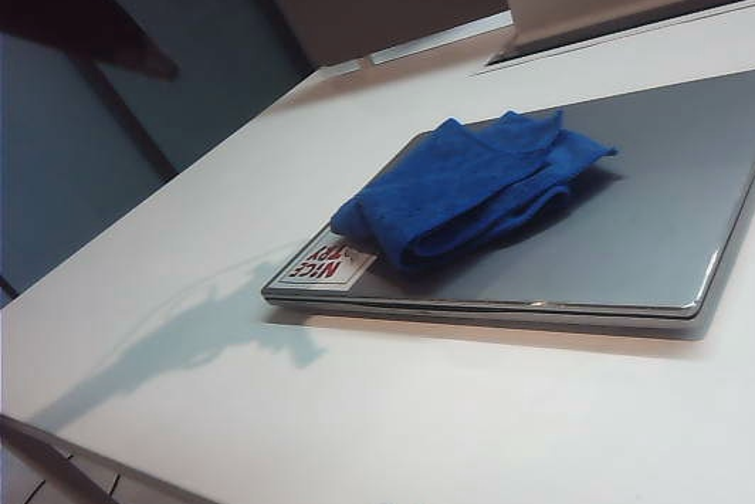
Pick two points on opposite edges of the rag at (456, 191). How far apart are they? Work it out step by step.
True span ≈ 15.6 cm
Endpoints: (367, 246), (564, 127)
Span in pixels = sqrt((564 - 367)^2 + (246 - 127)^2) = 230 px
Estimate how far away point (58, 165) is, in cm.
194.2
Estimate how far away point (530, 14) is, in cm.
78.7
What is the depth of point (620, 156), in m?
0.400
